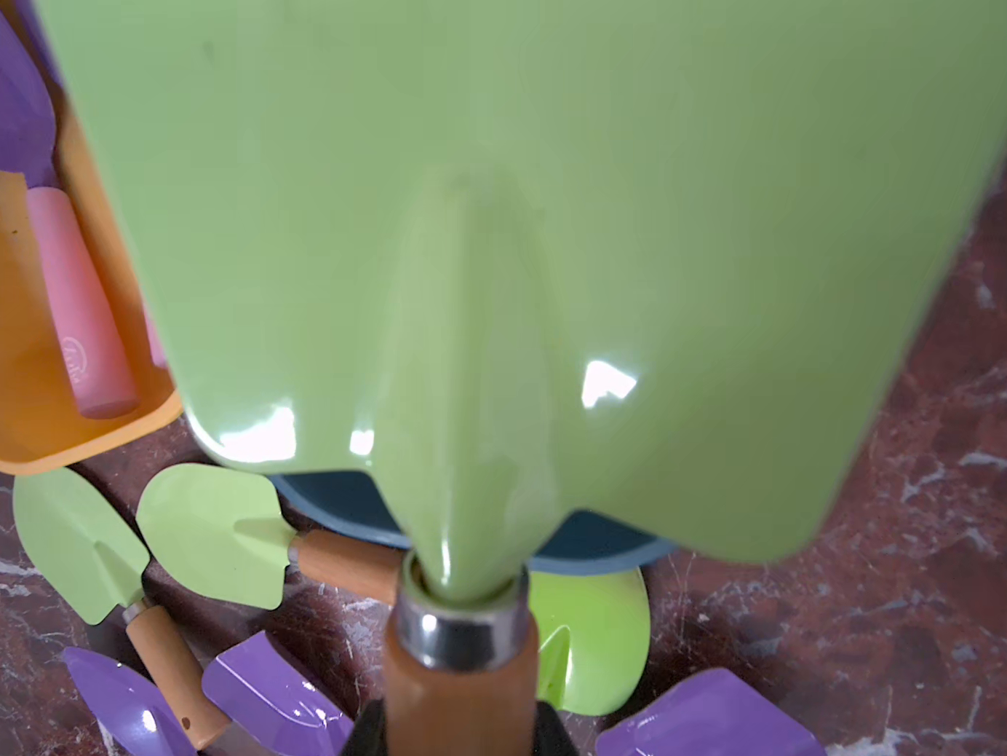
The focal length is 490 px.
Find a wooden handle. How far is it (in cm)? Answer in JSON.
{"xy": [166, 657], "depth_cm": 28.3}
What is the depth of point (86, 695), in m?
0.328
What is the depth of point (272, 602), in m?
0.266
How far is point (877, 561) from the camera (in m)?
0.193
